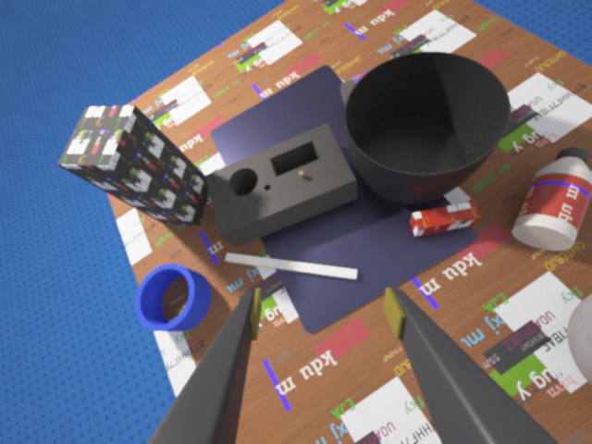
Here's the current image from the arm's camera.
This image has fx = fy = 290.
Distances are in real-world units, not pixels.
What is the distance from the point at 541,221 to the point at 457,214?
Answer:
0.08 metres.
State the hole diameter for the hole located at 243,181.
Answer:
0.05 metres.
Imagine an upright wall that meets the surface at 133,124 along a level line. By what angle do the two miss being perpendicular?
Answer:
89 degrees.
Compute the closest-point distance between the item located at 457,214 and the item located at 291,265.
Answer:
0.09 metres.
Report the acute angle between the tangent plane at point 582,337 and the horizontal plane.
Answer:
83 degrees.
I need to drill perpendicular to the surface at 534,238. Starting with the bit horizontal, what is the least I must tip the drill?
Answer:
0 degrees.
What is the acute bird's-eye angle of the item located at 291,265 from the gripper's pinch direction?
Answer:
11 degrees.
